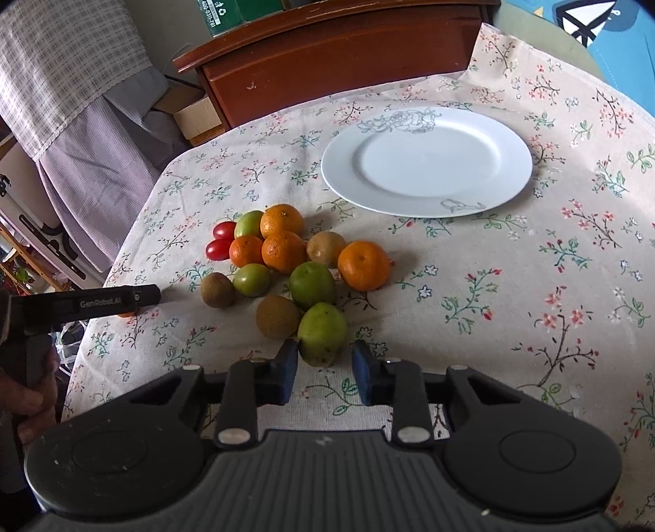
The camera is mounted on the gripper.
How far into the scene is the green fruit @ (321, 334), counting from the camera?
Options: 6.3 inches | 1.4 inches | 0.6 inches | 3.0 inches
6.3 inches
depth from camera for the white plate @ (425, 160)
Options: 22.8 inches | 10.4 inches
10.4 inches
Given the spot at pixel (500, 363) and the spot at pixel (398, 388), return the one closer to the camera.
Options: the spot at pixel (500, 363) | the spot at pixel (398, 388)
the spot at pixel (398, 388)
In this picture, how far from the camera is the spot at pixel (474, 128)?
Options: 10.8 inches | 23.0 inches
10.8 inches
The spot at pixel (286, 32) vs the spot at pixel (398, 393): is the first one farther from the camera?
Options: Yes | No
Yes
